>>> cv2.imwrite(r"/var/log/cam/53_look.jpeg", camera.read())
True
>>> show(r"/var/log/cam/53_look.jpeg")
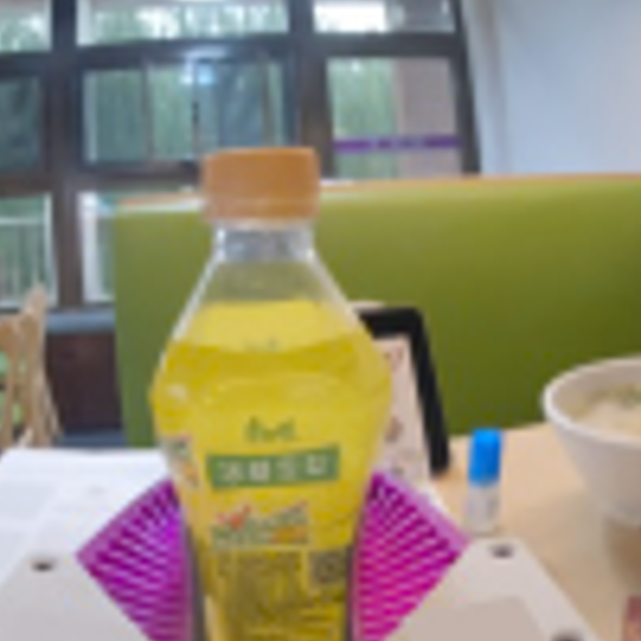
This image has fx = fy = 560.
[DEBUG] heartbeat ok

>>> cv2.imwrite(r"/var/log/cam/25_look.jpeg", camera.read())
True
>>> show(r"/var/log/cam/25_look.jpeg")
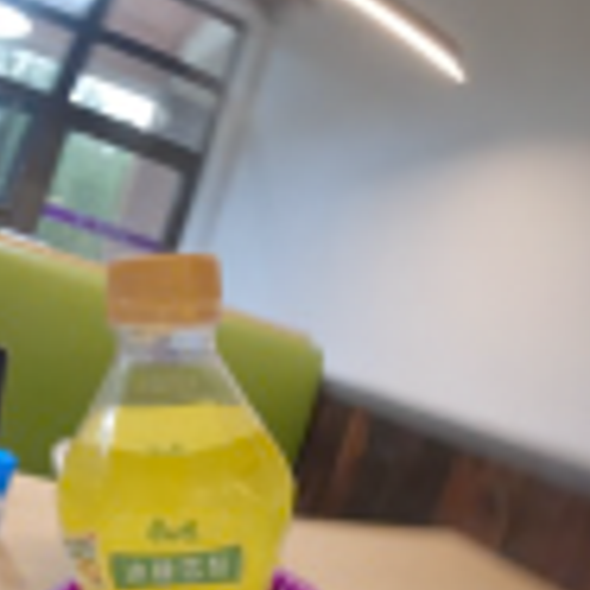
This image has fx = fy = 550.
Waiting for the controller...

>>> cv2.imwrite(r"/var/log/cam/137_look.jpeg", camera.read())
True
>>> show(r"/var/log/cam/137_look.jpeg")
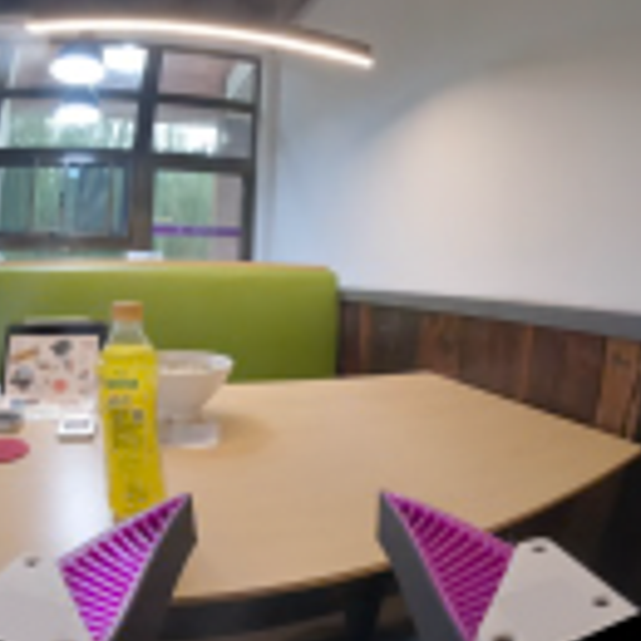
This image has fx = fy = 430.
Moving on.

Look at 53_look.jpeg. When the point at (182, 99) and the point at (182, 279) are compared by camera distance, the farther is the point at (182, 99).
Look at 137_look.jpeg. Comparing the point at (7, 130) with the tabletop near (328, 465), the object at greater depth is the point at (7, 130).
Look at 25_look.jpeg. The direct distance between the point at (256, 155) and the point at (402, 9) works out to six feet.
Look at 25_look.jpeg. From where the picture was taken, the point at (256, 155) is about nine feet away.
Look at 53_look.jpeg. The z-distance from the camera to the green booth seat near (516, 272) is four feet.
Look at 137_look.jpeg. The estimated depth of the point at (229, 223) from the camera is eleven feet.
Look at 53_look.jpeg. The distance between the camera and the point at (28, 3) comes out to eight feet.
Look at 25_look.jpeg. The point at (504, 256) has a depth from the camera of five feet.
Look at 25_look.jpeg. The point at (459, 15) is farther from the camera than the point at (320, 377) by one foot.
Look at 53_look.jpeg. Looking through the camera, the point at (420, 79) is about nine feet away.
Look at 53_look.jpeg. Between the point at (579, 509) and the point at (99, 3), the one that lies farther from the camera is the point at (99, 3).
